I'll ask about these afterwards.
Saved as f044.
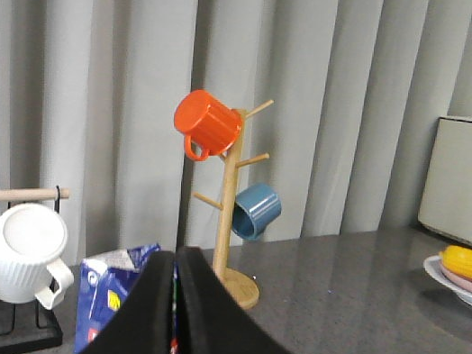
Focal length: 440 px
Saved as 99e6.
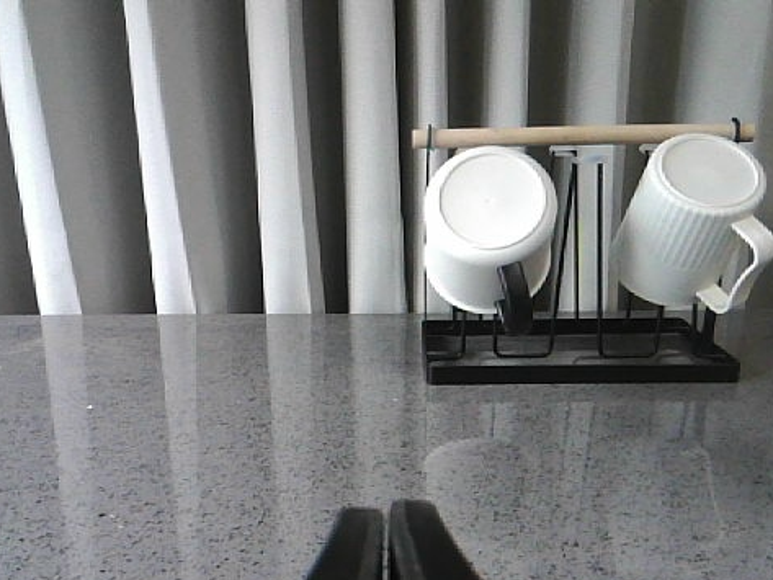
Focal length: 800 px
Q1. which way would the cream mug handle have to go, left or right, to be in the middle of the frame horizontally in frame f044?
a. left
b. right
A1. b.

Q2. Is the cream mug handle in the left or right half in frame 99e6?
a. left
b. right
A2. b.

